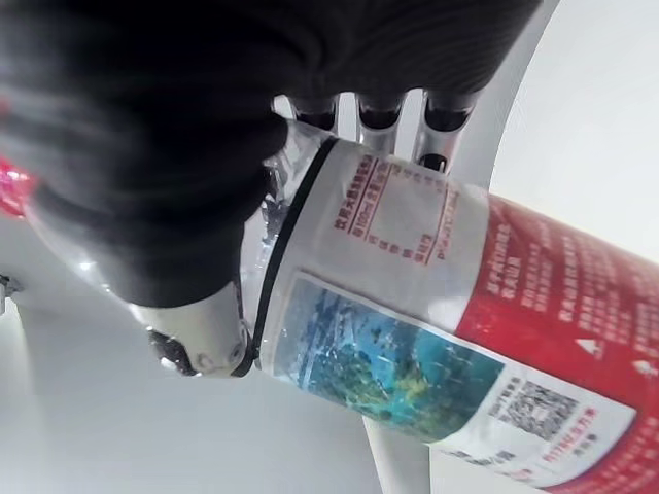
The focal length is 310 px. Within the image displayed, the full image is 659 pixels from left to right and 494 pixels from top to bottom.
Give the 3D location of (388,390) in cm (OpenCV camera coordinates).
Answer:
(1.8, 3.5, 8.1)

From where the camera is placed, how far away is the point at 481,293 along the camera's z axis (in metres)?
0.078

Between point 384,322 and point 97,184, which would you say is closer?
point 97,184

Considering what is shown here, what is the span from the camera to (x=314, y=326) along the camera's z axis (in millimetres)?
81

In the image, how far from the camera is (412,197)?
8.7 cm

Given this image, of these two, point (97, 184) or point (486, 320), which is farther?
point (486, 320)

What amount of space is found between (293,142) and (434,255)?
50 millimetres

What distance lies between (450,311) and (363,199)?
0.037 meters

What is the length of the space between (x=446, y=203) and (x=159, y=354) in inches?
3.34

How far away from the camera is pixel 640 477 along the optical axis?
0.247 ft

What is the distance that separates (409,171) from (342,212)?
26 millimetres

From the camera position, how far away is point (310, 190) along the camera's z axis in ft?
0.274

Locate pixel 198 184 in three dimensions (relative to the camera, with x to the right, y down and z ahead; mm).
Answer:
(-19, -12, 49)

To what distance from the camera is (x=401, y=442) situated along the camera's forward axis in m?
0.956

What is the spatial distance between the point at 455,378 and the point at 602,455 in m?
0.042

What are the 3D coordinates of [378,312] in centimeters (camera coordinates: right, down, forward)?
(1.4, 1.4, 7.8)

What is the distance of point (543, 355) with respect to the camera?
0.248 feet

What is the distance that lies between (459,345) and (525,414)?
0.080 ft

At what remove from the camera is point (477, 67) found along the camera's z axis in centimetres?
6.4

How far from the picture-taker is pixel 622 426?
7.4 cm
